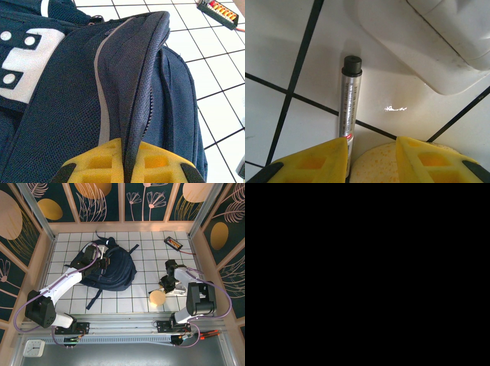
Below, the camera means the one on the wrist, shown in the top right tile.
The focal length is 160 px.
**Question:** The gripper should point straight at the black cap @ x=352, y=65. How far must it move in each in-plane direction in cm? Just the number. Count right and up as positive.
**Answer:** -0.9, 4.6

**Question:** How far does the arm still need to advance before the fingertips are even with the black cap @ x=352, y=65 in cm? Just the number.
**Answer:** 0.8

